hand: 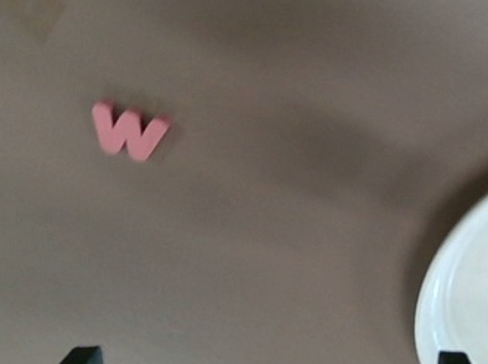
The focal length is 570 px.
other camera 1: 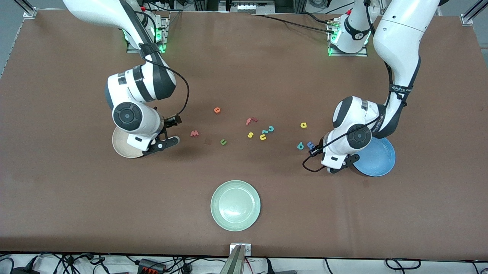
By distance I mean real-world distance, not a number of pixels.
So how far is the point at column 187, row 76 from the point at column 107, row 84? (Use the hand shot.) It comes to 40 millimeters.
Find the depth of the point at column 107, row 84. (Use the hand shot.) Around 278 millimeters.
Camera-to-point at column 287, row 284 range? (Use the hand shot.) Maybe 313 millimeters.
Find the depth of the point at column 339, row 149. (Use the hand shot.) It's 273 millimeters away.
